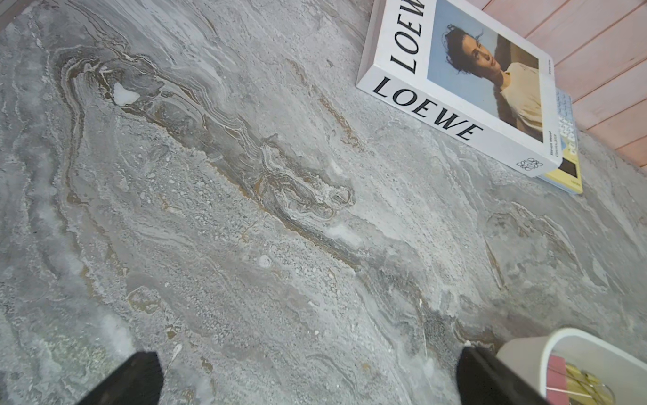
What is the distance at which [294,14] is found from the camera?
351 mm

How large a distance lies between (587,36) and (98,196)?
1.988 ft

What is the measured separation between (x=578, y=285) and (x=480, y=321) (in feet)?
0.557

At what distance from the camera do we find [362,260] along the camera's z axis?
30.2 centimetres

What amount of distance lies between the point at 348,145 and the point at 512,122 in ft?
0.672

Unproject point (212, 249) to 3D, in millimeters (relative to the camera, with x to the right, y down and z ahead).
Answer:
(-90, 34, 253)

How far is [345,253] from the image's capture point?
0.298 meters

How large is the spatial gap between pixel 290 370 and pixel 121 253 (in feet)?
0.498

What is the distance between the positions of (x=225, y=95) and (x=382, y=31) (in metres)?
0.182

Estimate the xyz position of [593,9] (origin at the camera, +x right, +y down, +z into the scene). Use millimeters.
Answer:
(346, -234, 410)

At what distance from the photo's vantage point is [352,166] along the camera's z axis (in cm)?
32.6

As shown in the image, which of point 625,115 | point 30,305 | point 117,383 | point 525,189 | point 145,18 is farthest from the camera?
point 625,115

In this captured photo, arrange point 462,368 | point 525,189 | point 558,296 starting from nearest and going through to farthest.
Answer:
point 462,368 < point 558,296 < point 525,189

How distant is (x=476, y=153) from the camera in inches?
15.84

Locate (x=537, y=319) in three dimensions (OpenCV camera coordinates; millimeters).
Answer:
(232, 118, 365)

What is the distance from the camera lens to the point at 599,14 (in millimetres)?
413

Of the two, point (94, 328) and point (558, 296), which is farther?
point (558, 296)

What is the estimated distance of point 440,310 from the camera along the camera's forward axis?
321mm

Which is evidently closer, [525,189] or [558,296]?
[558,296]

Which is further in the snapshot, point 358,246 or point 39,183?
point 358,246

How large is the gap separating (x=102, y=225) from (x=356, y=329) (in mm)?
217

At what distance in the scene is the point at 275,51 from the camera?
327 mm

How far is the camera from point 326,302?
0.914 feet
